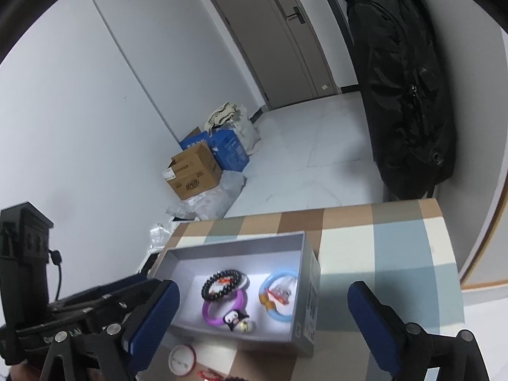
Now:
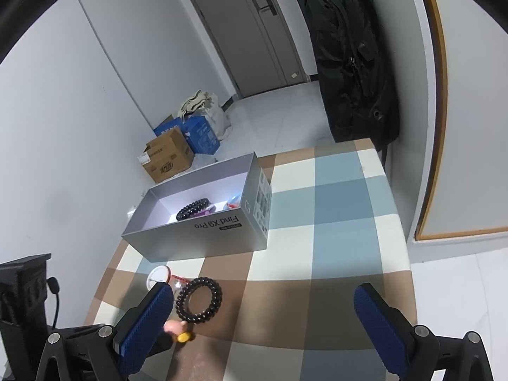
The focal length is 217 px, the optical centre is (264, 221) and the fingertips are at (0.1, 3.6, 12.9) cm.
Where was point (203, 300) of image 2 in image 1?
out of view
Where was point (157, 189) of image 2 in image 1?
[179, 251]
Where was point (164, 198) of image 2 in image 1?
[188, 261]
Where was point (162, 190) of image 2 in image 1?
[185, 253]
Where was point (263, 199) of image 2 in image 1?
[313, 296]
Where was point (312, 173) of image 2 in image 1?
[370, 249]
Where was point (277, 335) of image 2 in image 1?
out of view
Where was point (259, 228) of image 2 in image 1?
[307, 341]
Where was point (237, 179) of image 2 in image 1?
[280, 257]
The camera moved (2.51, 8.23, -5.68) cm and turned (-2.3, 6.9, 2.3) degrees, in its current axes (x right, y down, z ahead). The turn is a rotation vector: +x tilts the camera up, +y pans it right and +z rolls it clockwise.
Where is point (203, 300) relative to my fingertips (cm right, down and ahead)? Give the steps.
Same point in image 1: out of view, so can't triangulate
Depth by eye ≈ 21.0 cm
Right of the camera ≈ -6.5 cm
Down from the camera ≈ 8.2 cm
From the fingertips = (right, down, depth) - fingertips = (-6.5, 8.2, 21.0) - (0.1, 3.6, 12.9) = (-6.6, 4.6, 8.1) cm
If I closed now, would that point be between the fingertips? no
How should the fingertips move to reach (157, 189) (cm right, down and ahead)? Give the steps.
Same point in image 1: (179, 251)
Lens distortion: too large to triangulate
Depth by eye ≈ 30.2 cm
Right of the camera ≈ -16.5 cm
Down from the camera ≈ -4.9 cm
From the fingertips = (right, down, depth) - fingertips = (-16.5, -4.9, 30.2) - (0.1, 3.6, 12.9) = (-16.6, -8.5, 17.3) cm
If I closed now, would that point be between the fingertips? no
